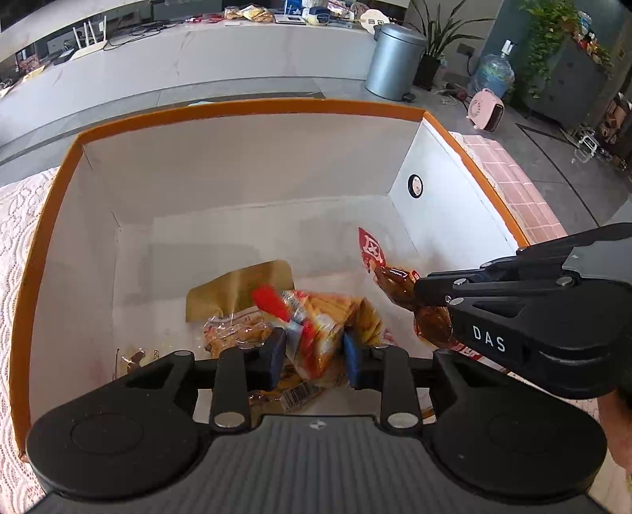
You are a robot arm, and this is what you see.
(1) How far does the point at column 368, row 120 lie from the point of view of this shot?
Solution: 0.230 m
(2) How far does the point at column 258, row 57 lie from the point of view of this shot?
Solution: 1.166 m
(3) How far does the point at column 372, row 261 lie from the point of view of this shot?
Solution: 0.213 m
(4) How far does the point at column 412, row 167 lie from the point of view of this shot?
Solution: 0.261 m
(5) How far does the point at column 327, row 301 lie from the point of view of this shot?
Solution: 0.146 m
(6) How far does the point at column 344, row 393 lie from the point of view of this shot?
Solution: 0.188 m
